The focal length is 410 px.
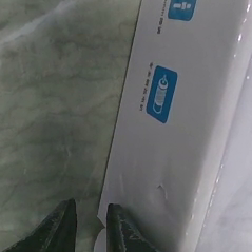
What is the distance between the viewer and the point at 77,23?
145 mm

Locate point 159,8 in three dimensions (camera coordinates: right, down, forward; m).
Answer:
(0.011, -0.038, 0.139)

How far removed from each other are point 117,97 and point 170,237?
0.196 ft

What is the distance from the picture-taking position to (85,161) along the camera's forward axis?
0.529 feet

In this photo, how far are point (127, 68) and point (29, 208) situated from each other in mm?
66

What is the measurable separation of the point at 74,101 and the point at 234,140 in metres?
0.065

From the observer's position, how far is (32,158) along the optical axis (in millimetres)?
152

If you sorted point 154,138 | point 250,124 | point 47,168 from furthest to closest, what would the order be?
point 47,168 → point 154,138 → point 250,124

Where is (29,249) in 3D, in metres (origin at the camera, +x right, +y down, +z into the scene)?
(-0.023, 0.029, 0.094)

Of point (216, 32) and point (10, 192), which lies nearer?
point (216, 32)

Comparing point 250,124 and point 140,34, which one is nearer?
point 250,124

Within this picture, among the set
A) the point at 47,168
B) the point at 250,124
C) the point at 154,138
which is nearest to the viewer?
the point at 250,124

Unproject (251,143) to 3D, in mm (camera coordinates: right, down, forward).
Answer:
(34, 5, 113)

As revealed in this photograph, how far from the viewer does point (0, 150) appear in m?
0.146

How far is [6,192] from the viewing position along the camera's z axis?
0.152 m

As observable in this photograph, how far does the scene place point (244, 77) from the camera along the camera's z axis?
4.20 inches

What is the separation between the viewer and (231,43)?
10.7 cm

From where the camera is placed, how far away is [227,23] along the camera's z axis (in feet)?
0.356

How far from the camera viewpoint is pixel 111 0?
147 mm

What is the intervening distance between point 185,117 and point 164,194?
0.98 inches

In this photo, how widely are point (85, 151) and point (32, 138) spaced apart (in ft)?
0.072

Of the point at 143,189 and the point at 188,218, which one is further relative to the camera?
the point at 143,189
